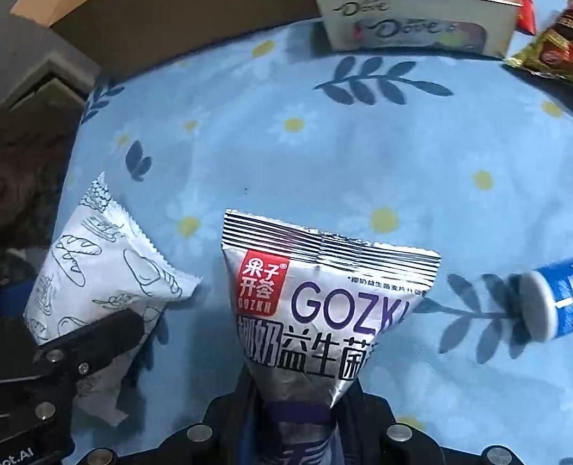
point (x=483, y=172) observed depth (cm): 11.0
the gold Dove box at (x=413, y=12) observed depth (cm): 10.7
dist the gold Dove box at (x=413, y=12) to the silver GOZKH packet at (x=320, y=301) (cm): 11.9
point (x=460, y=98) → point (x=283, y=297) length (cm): 11.3
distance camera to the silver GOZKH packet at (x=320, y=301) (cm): 7.6
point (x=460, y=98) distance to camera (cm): 12.1
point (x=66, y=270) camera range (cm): 10.6
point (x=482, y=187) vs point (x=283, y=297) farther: point (x=482, y=187)
